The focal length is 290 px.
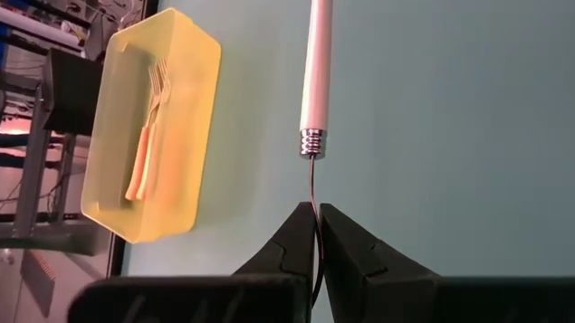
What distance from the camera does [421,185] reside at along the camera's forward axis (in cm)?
19.4

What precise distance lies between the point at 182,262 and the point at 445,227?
289mm

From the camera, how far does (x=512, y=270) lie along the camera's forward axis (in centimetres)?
15.9

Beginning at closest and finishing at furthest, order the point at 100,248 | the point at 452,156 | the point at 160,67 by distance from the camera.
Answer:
the point at 452,156 → the point at 160,67 → the point at 100,248

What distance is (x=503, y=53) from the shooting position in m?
0.175

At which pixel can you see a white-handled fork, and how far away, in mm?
(316, 75), 99 mm

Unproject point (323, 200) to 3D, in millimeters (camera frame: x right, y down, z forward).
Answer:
(29, 32, 239)

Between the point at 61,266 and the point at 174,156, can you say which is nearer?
the point at 174,156

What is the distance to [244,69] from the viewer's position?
32.3cm

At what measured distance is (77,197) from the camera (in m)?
2.811

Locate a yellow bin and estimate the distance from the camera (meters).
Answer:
(183, 134), 0.312 meters

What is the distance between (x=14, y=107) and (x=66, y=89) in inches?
27.29

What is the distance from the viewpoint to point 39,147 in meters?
2.213

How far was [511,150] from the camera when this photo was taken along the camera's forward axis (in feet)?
0.546

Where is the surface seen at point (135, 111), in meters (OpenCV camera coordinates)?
(-0.227, -0.074, 0.437)

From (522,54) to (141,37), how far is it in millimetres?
398

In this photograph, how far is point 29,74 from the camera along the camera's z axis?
233.3 cm

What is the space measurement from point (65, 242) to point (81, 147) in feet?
2.764

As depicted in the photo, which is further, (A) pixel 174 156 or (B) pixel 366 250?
(A) pixel 174 156
